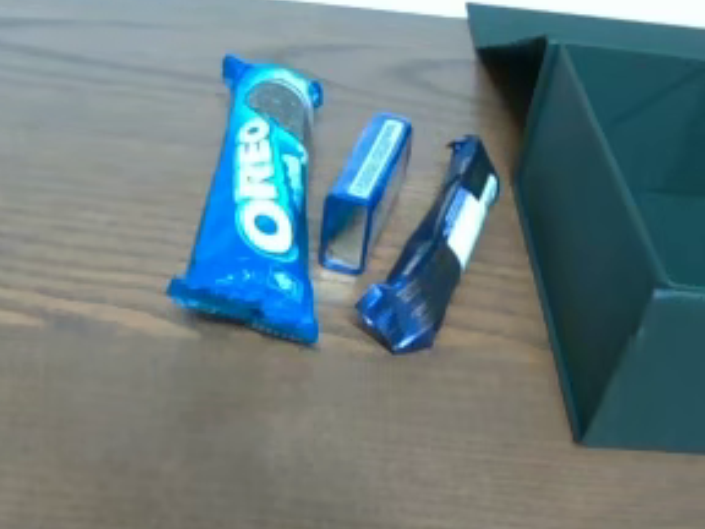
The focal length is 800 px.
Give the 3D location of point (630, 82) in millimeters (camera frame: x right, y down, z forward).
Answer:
(133, -87, 388)

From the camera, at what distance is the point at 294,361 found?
31.5 centimetres

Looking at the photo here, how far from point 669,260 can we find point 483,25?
10.42 inches

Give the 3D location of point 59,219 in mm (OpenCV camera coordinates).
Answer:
(-135, -20, 370)

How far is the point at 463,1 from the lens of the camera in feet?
2.068

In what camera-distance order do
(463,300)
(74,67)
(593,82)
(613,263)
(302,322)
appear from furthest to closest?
(74,67) > (593,82) > (463,300) > (302,322) > (613,263)

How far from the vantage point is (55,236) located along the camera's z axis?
0.360 metres

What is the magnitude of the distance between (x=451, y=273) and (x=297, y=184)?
0.078 meters

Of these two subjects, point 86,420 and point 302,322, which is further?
point 302,322

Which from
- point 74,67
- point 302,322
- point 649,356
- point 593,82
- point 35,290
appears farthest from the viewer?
point 74,67

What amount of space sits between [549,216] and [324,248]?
0.341 ft

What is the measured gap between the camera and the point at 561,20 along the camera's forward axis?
0.610 meters

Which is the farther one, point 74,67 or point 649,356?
point 74,67

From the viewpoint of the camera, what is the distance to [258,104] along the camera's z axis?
0.385m

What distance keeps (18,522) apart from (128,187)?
190 mm

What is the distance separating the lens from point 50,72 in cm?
47.7

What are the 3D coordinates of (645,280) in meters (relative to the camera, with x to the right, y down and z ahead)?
(0.094, 0.005, 0.254)

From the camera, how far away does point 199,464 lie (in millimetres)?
273

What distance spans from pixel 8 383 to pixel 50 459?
40 millimetres

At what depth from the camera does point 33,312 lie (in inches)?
12.73

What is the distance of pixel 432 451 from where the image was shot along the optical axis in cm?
28.7

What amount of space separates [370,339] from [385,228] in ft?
0.256

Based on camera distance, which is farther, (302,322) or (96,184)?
(96,184)
